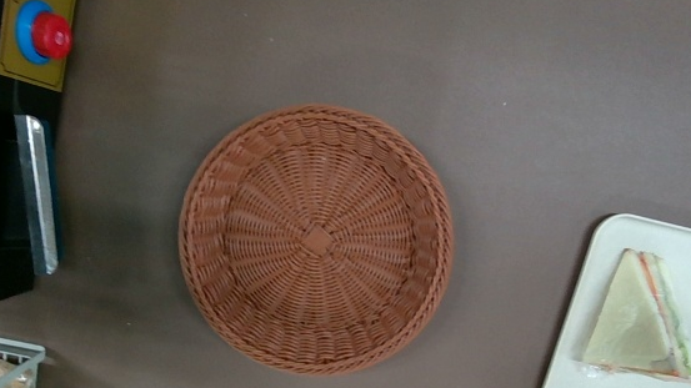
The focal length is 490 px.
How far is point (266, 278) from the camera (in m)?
0.57
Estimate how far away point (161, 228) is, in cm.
57.4
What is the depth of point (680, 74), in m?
0.53
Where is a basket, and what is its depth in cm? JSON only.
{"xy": [316, 238], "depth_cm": 56.0}
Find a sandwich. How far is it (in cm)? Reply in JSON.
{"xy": [639, 336], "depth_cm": 55.3}
